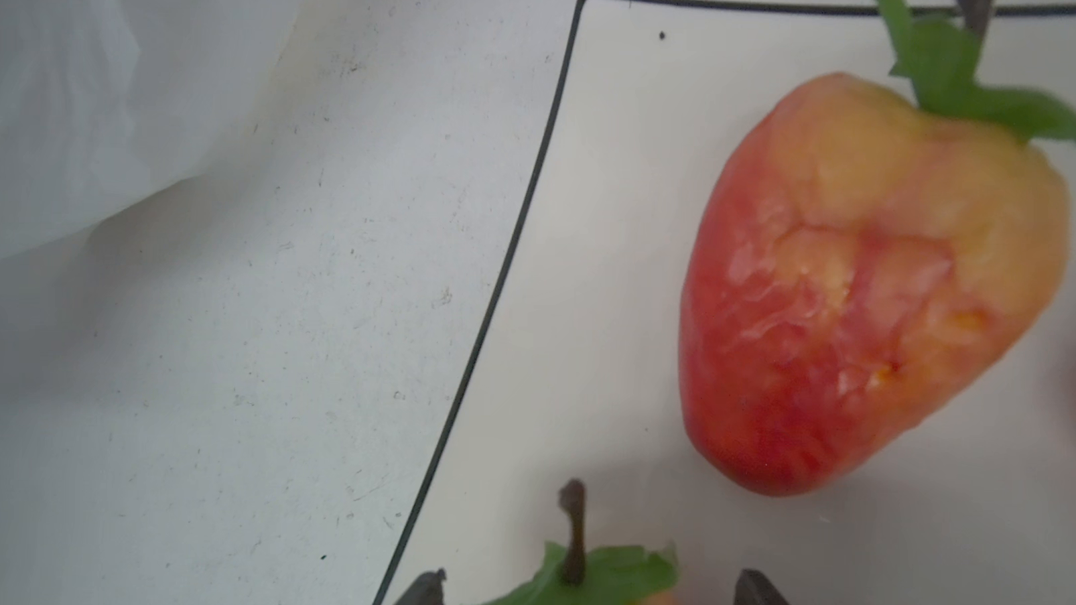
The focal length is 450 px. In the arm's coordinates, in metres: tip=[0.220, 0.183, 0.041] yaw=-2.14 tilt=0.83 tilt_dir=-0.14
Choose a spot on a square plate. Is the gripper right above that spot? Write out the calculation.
Square plate: at (621, 201)
Where the gripper would land: (540, 581)
Error right in the image: about 0.016 m
Error up in the image: about 0.090 m
Image right, in the arm's axes = (cos(yaw), sin(yaw)) = (cos(-2.14), sin(-2.14)) = (-0.539, -0.842)
Image up, in the arm's axes = (-sin(yaw), cos(yaw)) = (0.842, -0.539)
Move = error right * image right + error up * image up = 0.016 * (-0.539, -0.842) + 0.090 * (0.842, -0.539) = (0.067, -0.062) m
Goal = tip + move = (0.220, 0.183) + (0.067, -0.062) = (0.287, 0.121) m
Distance to move = sqrt(0.067^2 + (-0.062)^2) = 0.091 m
Lined up (within 0.02 m)? 0.091 >= 0.02, so no
